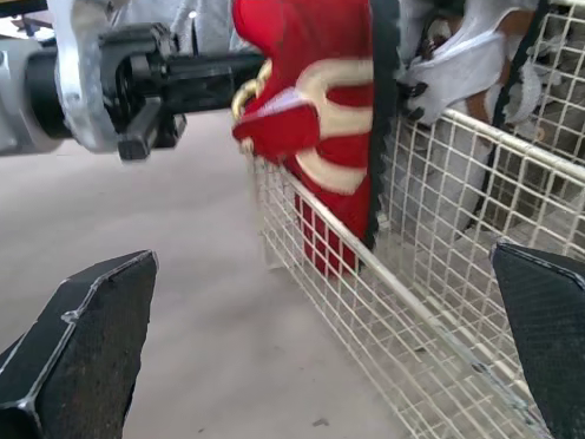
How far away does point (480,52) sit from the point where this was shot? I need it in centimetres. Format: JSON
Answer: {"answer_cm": 19.1}
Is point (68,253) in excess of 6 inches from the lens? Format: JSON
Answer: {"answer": true}
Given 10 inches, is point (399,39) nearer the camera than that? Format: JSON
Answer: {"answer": true}
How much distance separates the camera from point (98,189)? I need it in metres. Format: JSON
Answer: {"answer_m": 0.413}
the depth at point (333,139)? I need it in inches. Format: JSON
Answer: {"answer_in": 8.7}
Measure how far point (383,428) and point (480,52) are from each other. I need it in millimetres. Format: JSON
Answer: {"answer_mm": 176}
